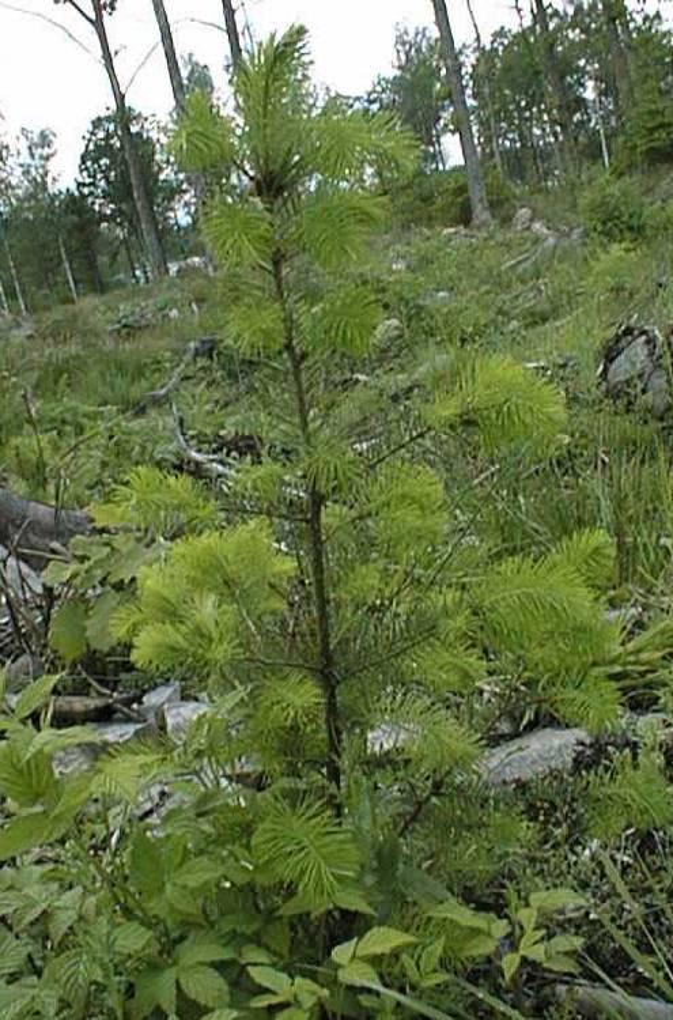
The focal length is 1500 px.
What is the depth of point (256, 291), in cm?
217.8
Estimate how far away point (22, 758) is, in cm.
213.3
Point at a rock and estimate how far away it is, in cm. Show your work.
Location: (533, 756)
Endpoints: (481, 771), (590, 737)
Size in the image = sqrt((590 - 481)**2 + (771 - 737)**2) = 114 px
Real size ~ 19.4 cm
Distance = focal length * real size / size in the image = 1500 * 19.4 / 114 = 255.3 cm
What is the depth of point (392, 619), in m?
2.22
